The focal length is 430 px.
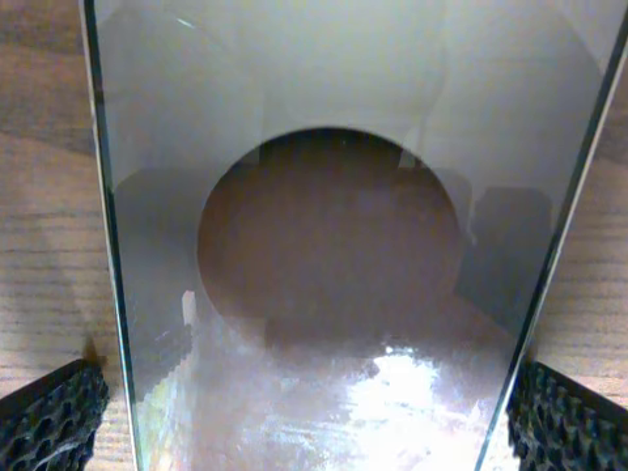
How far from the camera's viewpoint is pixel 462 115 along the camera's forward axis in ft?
0.21

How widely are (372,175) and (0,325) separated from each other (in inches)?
3.30

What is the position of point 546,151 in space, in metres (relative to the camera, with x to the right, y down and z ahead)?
(0.036, -0.013, 0.066)

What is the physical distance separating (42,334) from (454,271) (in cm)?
8.6

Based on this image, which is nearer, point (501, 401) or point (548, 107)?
point (548, 107)

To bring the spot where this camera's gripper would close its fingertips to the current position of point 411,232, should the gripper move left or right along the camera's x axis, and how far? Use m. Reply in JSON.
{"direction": "right", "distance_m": 0.018}

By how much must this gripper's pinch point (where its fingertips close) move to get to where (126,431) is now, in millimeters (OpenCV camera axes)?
(-43, 13, 5)

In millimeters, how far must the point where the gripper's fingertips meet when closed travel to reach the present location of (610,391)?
70

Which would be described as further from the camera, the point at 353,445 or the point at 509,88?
the point at 353,445

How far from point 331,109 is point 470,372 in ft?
0.19

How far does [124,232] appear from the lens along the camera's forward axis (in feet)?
0.24

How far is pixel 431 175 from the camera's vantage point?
68 mm

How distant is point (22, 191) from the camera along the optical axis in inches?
3.06

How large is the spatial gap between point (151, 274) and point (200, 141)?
0.03m

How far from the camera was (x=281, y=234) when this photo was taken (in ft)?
0.24

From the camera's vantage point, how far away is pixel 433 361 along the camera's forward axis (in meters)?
0.08

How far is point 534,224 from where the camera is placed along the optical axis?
0.235 feet

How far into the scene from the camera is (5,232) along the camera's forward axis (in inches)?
3.18

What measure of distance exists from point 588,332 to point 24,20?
4.76 inches

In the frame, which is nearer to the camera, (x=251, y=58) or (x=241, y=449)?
(x=251, y=58)

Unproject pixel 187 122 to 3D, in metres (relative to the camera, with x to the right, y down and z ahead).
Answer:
(-0.020, -0.017, 0.065)

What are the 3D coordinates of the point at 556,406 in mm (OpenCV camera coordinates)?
(47, 33, 82)

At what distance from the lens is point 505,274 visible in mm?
75
